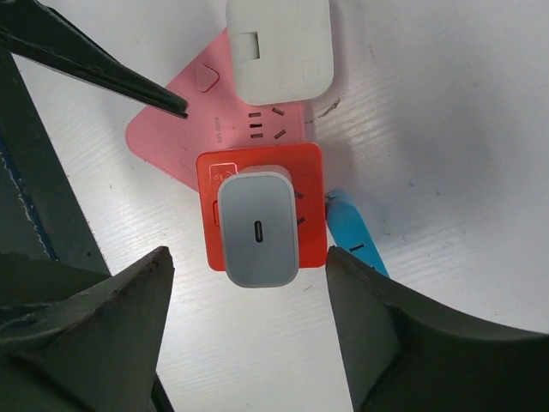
After mirroring the image top-to-bottom, which would appear higher, the pink power strip at (x=226, y=124) or the white adapter at (x=279, y=29)? The pink power strip.
Suppose the image is mirrored top-to-bottom; is the pink power strip at (x=226, y=124) then positioned lower in it than the white adapter at (x=279, y=29)? No.
